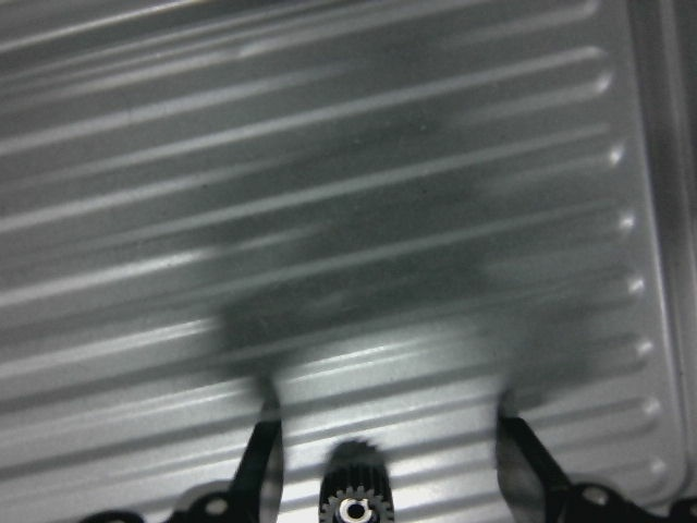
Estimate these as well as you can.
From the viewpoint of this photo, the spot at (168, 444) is 15.2 cm away.
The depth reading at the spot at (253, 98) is 13.7 cm.
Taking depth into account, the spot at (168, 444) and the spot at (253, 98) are 10.4 cm apart.
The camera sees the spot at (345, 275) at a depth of 14.4 cm.
